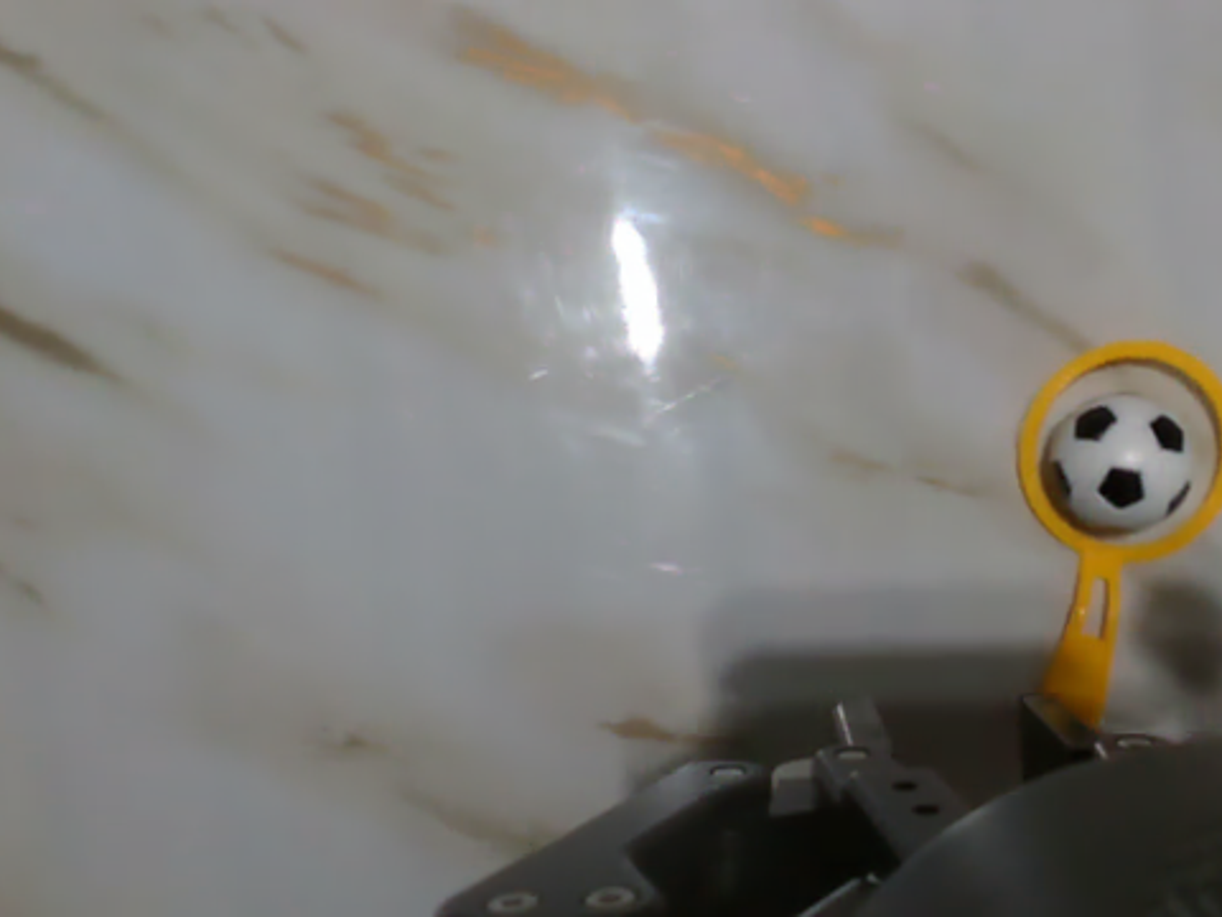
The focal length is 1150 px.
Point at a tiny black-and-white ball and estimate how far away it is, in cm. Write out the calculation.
Pixel: (1121, 447)
Edges: (1050, 463), (1190, 463)
Apparent size = 1190 - 1050 = 140 px
Real size: about 3.3 cm
Distance from the camera = focal length * real size / apparent size = 1150 * 3.3 / 140 = 27.1 cm
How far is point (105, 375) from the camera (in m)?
0.301
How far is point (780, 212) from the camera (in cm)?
31.3
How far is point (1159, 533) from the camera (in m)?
0.319
